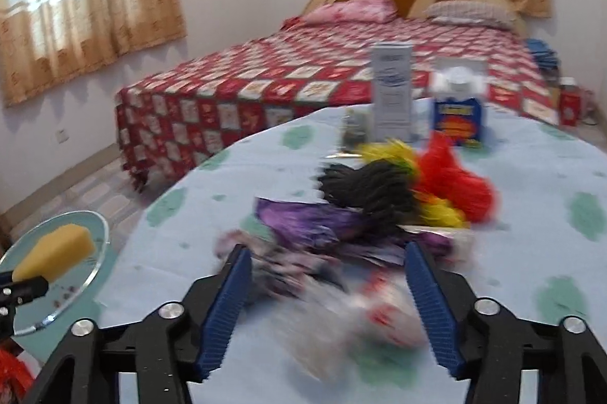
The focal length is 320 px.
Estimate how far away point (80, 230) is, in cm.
21.4
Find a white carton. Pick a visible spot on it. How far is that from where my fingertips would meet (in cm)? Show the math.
Where the fingertips would meet: at (327, 255), depth ≈ 12.9 cm
White carton: at (391, 61), depth ≈ 37.9 cm
Forward = object depth − fingertip depth = 37.9 − 12.9 = 25.0 cm
Right of the fingertips ≈ 8.2 cm
Down from the fingertips ≈ -16.8 cm
Distance = √(forward² + right² + down²) = √(25.0² + 8.2² + (-16.8)²) = 31.2 cm
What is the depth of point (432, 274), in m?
0.089
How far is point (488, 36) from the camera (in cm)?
140.5
